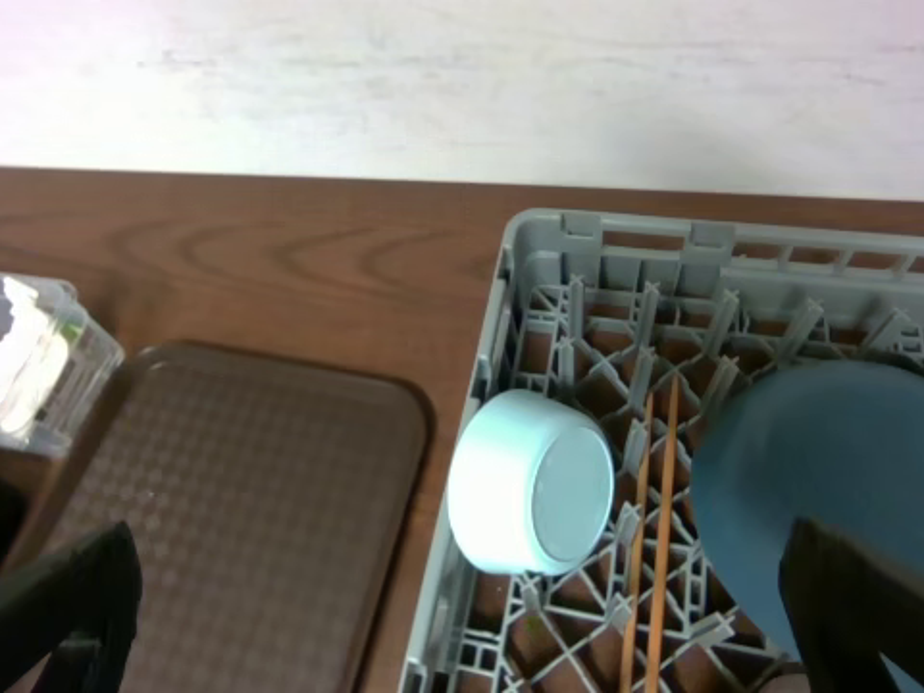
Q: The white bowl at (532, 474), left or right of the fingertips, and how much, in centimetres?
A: 4 cm to the right
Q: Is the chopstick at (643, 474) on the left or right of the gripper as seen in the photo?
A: right
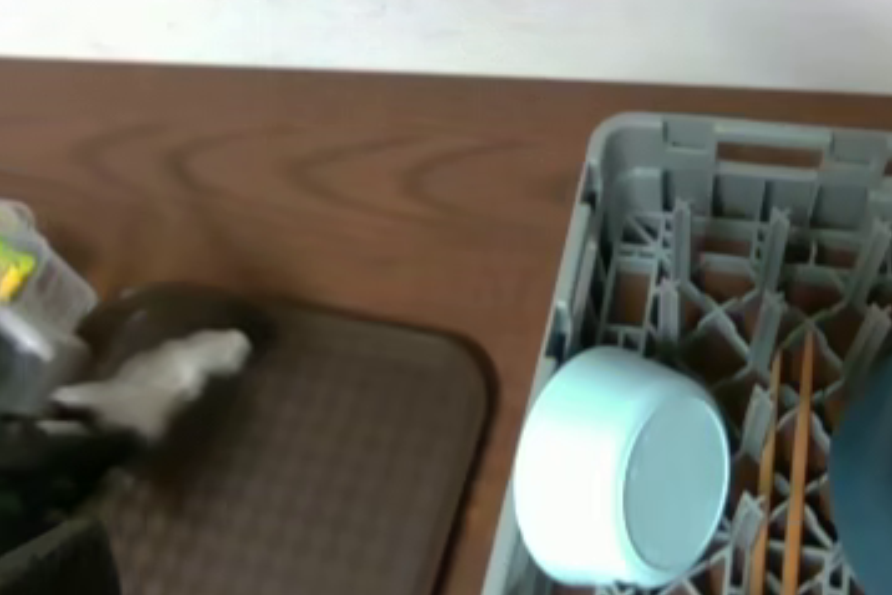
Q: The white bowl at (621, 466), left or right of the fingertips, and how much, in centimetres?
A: 3 cm to the right
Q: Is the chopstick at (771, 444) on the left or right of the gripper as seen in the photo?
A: right
